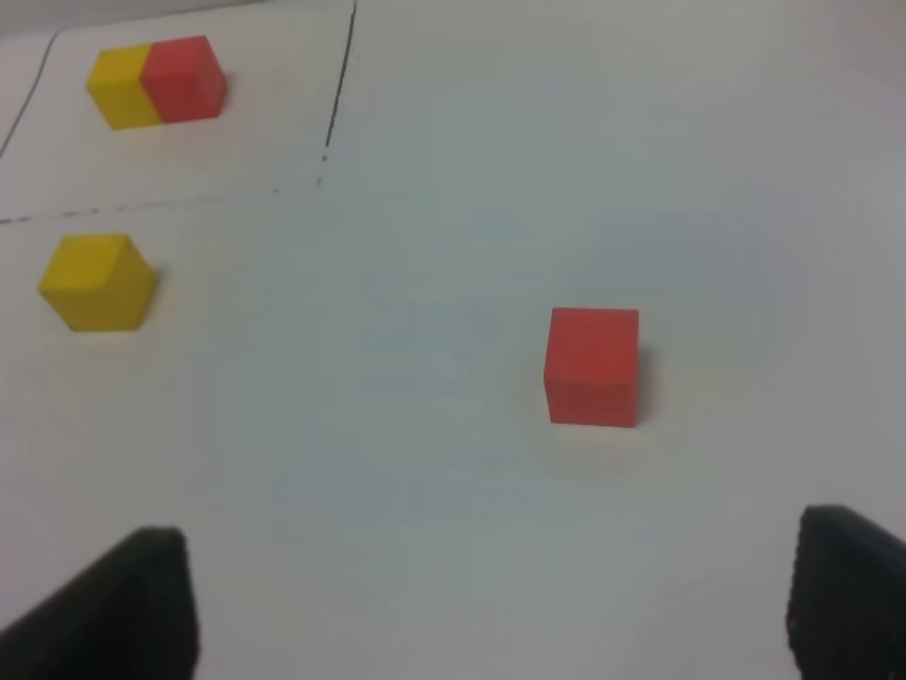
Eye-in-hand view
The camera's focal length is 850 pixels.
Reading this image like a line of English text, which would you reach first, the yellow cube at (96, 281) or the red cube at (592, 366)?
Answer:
the yellow cube
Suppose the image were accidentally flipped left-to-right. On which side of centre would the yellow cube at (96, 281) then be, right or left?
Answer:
right
